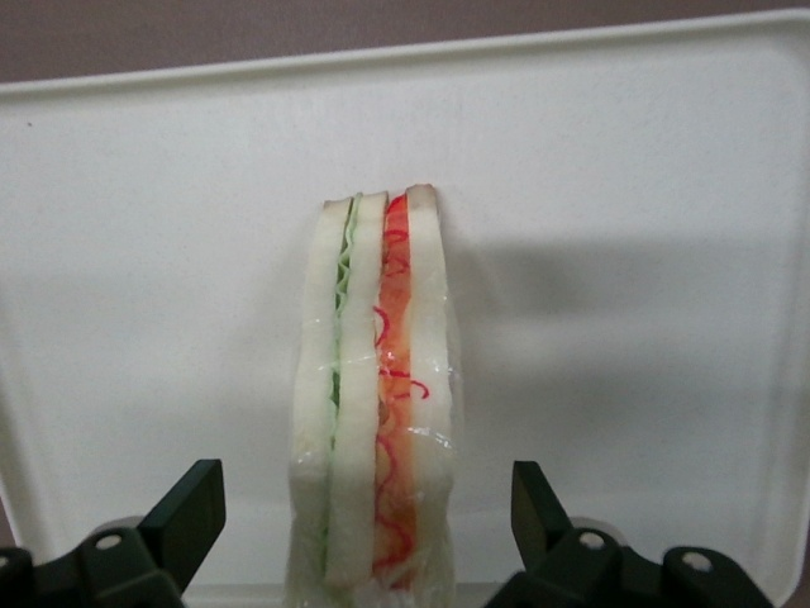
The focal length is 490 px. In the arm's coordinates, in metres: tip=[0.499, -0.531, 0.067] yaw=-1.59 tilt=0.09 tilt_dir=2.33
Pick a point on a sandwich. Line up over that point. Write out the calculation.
Sandwich: at (373, 405)
Going straight down, the gripper lands at: (371, 467)
Offset right in the picture ≈ 0.005 m
Offset up in the picture ≈ 0.033 m
Picture right, in the arm's axes = (cos(yaw), sin(yaw)) = (cos(-1.59), sin(-1.59)) = (-0.019, -1.000)
Picture up, in the arm's axes = (-sin(yaw), cos(yaw)) = (1.000, -0.019)
Move = offset right * picture right + offset up * picture up = 0.005 * (-0.019, -1.000) + 0.033 * (1.000, -0.019) = (0.033, -0.006) m
Target = tip + move = (0.499, -0.531) + (0.033, -0.006) = (0.532, -0.537) m
Distance to move = sqrt(0.033^2 + (-0.006)^2) = 0.034 m
Already lined up (within 0.02 m)? 0.034 >= 0.02, so no
